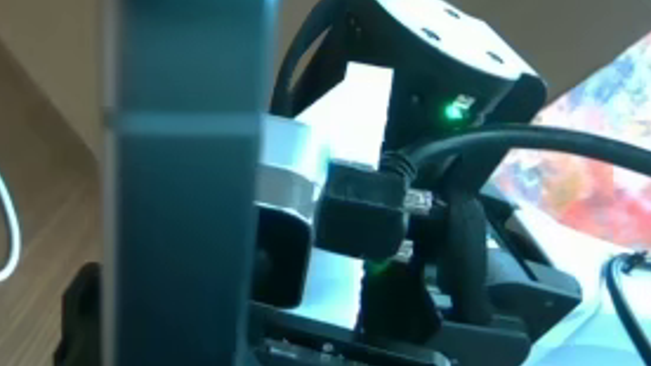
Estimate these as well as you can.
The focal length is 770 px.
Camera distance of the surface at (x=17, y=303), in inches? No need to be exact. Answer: Approximately 26 inches.
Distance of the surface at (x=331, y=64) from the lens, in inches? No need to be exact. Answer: Approximately 10 inches.
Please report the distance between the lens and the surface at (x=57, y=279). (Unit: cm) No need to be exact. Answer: Approximately 74 centimeters.
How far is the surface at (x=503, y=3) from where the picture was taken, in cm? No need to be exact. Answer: Approximately 95 centimeters.
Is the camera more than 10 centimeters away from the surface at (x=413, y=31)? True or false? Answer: True.
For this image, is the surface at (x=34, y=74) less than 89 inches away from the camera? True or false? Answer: True.
